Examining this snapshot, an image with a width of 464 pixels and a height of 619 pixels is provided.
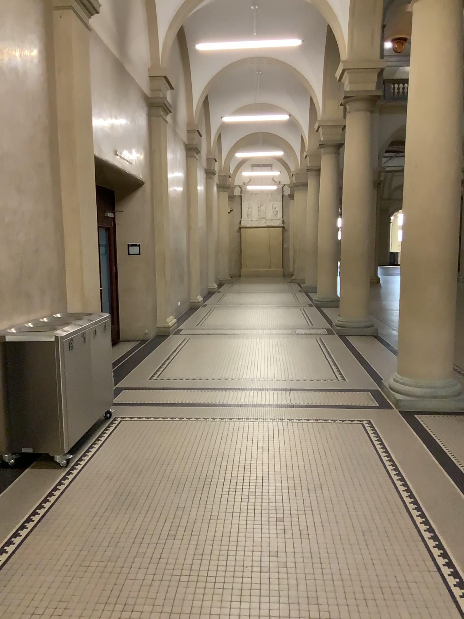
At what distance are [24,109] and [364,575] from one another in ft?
13.7

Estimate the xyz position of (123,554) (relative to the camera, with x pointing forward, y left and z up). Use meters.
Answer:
(2.71, 0.57, -1.33)

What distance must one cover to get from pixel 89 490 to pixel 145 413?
1.56 m

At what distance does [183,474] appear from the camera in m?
3.64

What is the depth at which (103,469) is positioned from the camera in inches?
147

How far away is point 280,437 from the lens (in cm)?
430

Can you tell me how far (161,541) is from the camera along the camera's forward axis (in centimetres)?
282

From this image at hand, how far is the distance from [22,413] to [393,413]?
324 centimetres

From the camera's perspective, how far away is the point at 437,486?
3387mm

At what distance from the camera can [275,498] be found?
328 cm

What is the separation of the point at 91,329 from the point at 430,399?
3197mm

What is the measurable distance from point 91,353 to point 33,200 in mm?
1419

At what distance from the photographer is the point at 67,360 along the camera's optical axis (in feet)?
12.7

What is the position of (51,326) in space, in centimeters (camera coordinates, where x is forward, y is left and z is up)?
(423, 149, -20)

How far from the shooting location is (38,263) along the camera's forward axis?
4586 mm

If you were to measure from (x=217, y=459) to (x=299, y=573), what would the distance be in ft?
4.65

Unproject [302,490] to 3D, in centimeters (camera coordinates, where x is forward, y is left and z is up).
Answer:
(337, -47, -123)

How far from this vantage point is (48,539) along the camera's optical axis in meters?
2.86

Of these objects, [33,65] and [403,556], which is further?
[33,65]
